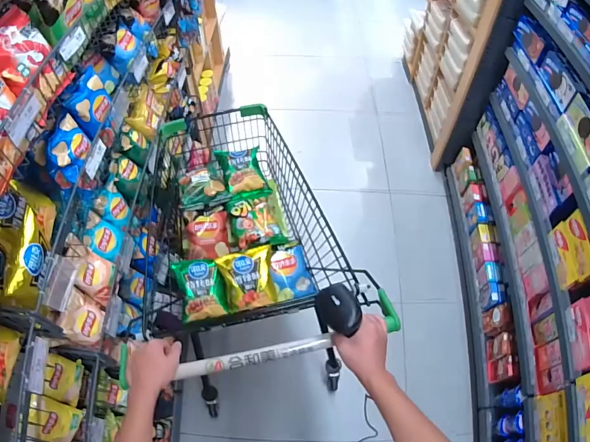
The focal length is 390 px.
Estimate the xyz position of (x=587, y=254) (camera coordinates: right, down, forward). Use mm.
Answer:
(888, 78, 936)

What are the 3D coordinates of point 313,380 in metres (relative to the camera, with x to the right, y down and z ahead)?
(0.078, 0.671, 1.546)

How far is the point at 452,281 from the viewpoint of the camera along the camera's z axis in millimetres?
1830

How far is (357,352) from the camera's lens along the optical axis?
0.599 meters

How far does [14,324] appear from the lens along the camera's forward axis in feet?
1.967

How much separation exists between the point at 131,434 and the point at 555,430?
4.088ft

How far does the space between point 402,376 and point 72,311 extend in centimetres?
135.5

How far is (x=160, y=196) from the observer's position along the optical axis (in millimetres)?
1426

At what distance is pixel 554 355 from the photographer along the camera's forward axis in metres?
1.096

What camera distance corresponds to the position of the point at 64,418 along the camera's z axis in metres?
0.754

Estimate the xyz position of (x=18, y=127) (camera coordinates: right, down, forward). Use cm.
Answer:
(-45.2, -16.6, 51.4)

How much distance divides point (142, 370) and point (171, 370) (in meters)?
0.051

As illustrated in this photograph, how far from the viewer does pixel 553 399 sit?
996 millimetres

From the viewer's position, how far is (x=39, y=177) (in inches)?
32.63

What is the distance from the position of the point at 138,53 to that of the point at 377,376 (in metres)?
1.035

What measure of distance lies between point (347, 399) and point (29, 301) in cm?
127.7

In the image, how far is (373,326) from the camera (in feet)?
2.037
